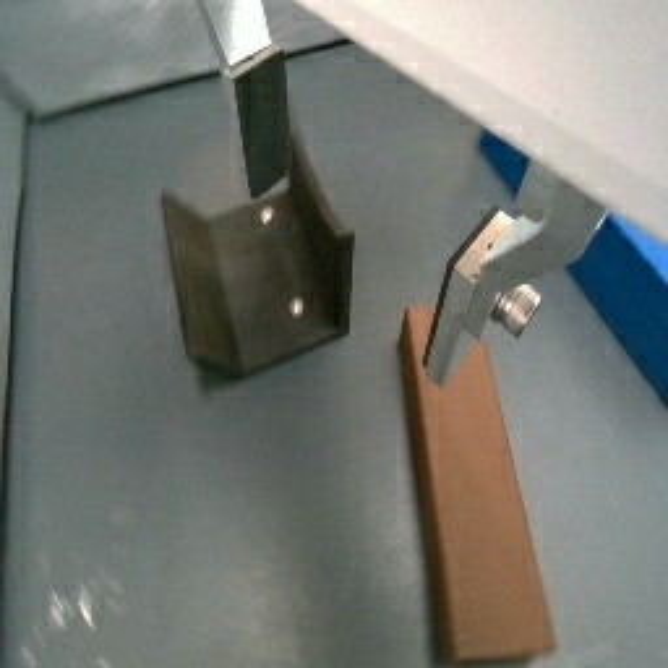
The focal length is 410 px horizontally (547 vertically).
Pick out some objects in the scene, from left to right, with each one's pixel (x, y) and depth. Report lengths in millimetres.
- dark metal bracket: [264, 283]; 304 mm
- brown rectangular block: [486, 575]; 195 mm
- blue block: [622, 272]; 272 mm

